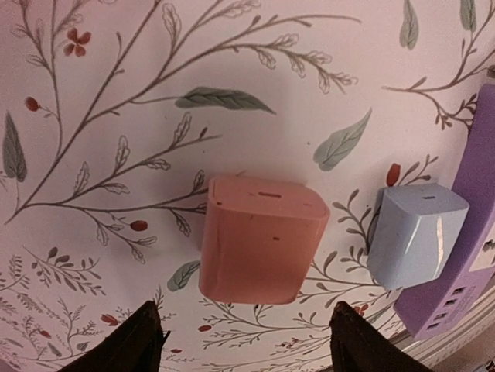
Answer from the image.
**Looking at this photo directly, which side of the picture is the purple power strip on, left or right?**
Right

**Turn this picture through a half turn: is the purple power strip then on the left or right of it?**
Left

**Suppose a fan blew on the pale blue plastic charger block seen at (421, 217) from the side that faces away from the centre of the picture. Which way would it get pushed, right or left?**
Left

